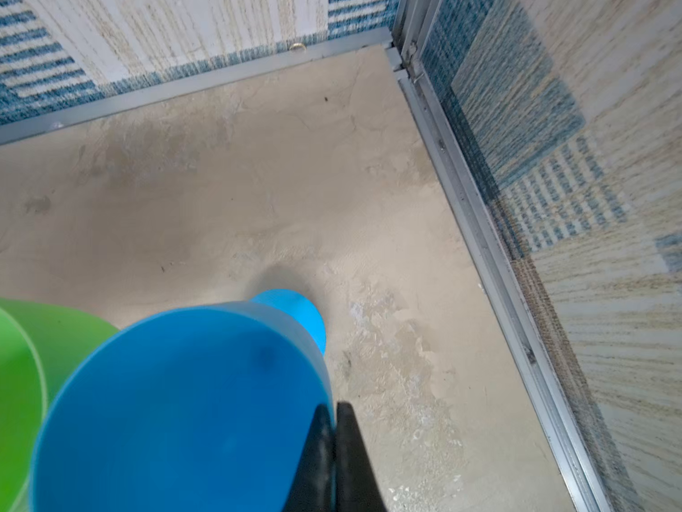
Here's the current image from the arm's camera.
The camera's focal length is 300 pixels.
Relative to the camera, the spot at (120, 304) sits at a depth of 26.2 centimeters.
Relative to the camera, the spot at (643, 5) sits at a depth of 17.2 centimeters.
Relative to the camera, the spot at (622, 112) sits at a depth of 19.7 centimeters.
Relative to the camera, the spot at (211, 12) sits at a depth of 28.8 centimeters.
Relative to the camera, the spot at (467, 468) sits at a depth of 25.7 centimeters.
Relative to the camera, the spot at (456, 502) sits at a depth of 25.1 centimeters.
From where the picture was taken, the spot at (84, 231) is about 27.3 centimeters away.
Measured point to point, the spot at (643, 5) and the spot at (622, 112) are 5.3 centimeters apart.
